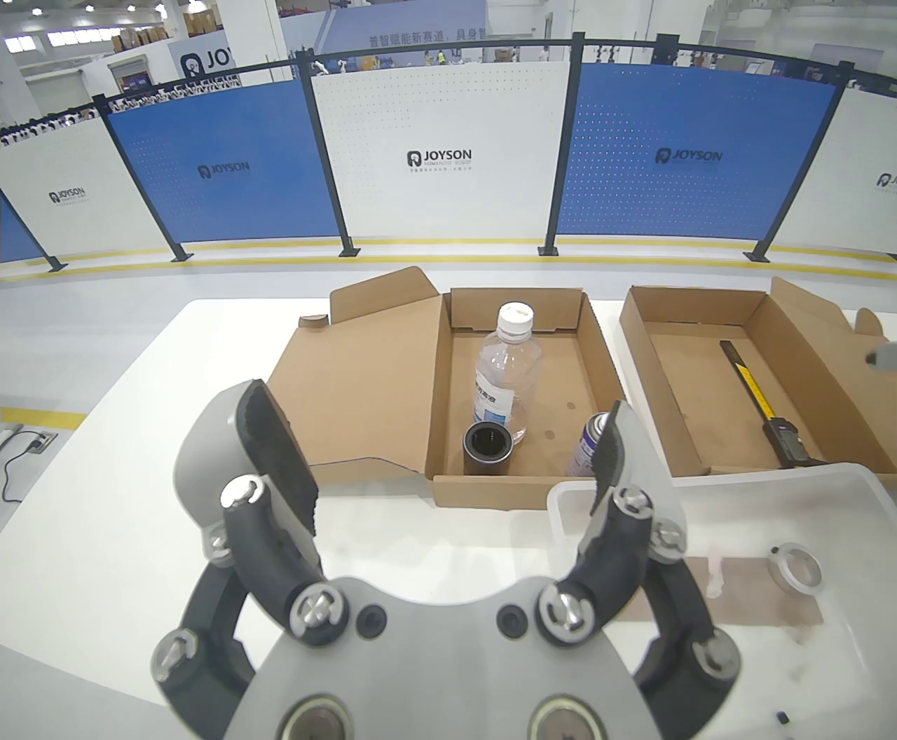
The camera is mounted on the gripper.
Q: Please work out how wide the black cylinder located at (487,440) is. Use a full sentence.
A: The width across the black cylinder located at (487,440) works out to 1.9 inches.
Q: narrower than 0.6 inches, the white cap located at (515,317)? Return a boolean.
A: False
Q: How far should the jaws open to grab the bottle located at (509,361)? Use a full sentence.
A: The bottle located at (509,361) is roughly 2.3 inches across.
